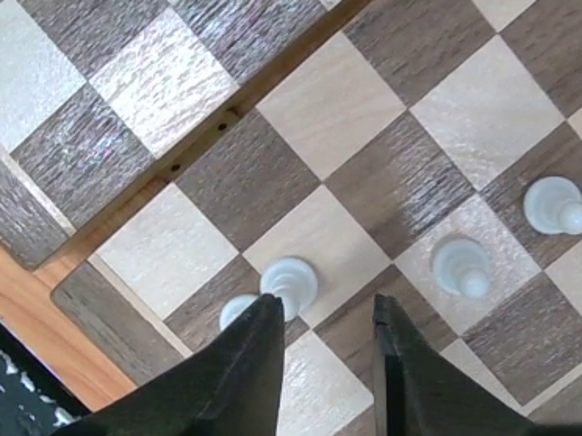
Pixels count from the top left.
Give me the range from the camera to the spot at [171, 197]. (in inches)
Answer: Roughly 7 in
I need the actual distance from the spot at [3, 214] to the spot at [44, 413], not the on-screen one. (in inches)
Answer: Roughly 3 in
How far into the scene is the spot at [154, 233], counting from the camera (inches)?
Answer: Roughly 8 in
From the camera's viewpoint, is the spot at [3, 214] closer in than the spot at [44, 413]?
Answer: Yes
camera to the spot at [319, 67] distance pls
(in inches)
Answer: Roughly 7 in
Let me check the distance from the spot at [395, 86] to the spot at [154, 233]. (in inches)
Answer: Roughly 3 in
